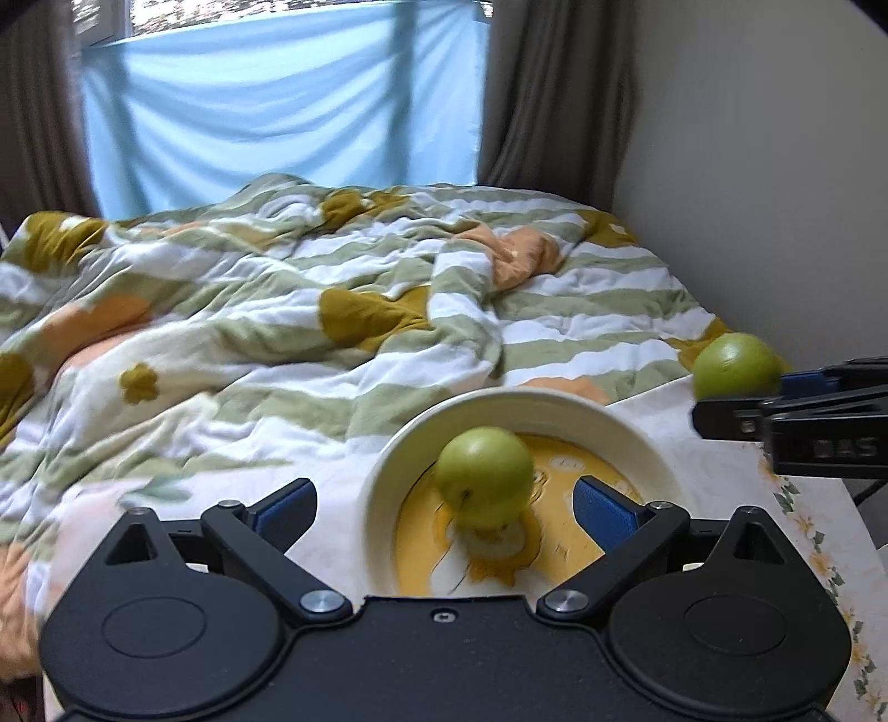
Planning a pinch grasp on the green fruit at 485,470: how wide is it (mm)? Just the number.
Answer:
51
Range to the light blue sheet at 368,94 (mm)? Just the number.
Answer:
1026
